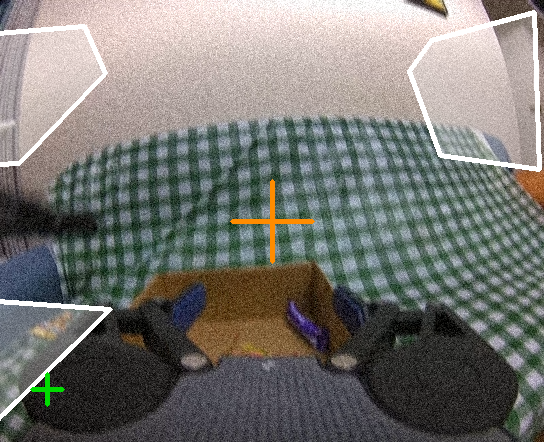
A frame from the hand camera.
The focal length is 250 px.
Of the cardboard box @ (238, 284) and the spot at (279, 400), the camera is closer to the spot at (279, 400).
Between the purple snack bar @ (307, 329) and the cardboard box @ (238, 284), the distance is 14.0 centimeters.
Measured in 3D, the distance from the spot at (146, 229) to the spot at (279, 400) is 70.1 centimeters.
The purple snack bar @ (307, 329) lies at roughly 35.7 centimeters from the camera.
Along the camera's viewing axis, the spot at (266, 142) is 69.9 centimeters out.
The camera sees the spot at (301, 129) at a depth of 71.8 centimeters.
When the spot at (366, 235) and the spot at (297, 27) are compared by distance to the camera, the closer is the spot at (366, 235).
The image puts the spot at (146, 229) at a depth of 65.2 centimeters.
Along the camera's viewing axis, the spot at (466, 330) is 6.2 centimeters out.
